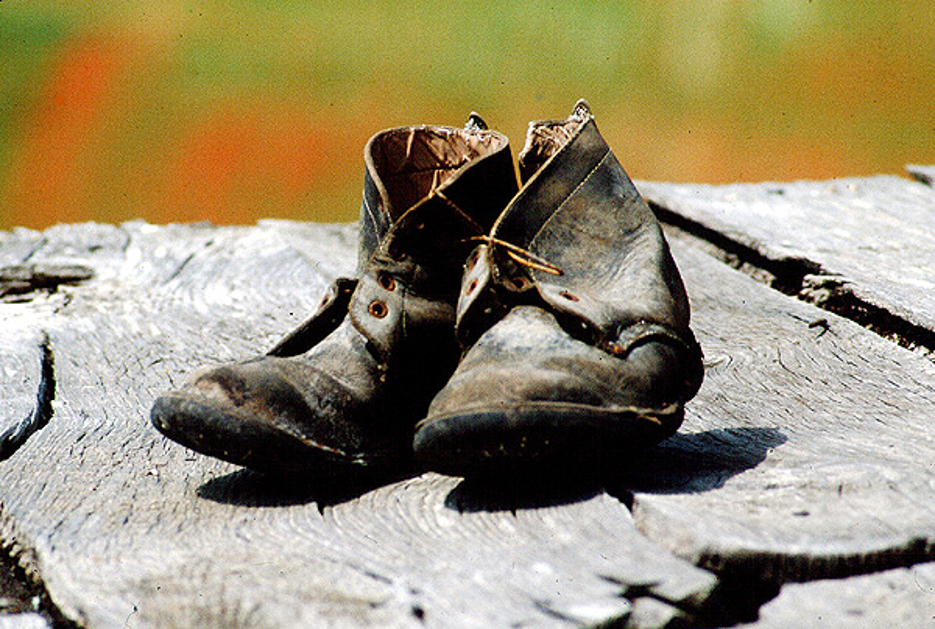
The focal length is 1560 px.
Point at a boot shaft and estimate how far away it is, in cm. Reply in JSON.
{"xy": [577, 240], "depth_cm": 74.6}
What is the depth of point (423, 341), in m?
0.747
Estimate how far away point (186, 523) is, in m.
0.683
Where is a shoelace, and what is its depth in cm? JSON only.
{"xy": [519, 254], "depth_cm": 72.8}
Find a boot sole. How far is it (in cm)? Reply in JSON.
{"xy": [538, 436], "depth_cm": 64.2}
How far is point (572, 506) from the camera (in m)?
0.650
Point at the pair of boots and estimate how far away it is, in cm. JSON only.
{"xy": [469, 321], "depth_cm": 71.7}
